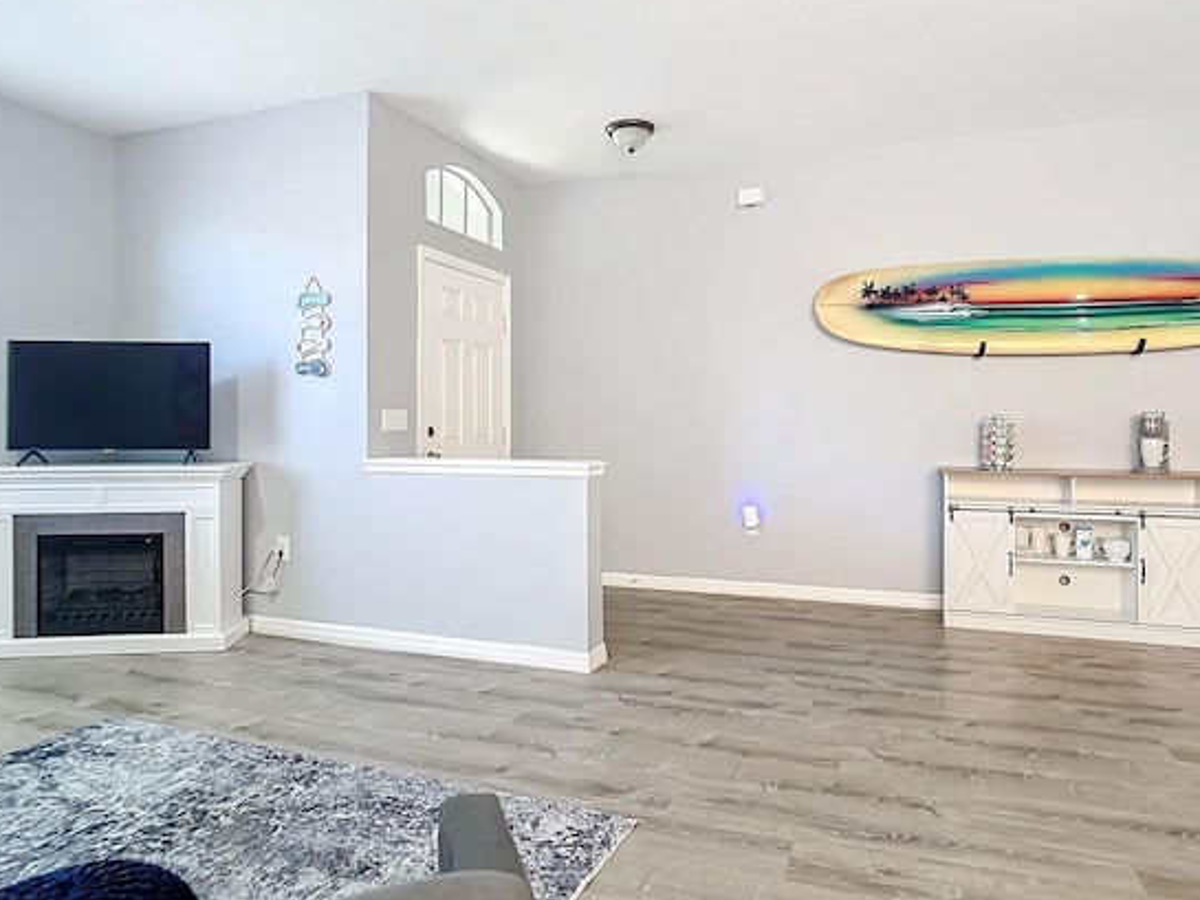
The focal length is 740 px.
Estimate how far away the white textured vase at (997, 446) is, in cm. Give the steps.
Endpoints: (997, 414), (997, 471)
Real size ≈ 33.6 cm
Size in pixels = 471 - 414 = 57 px
Depth = focal length · real size / size in pixels = 740 · 33.6 / 57 = 436.2 cm
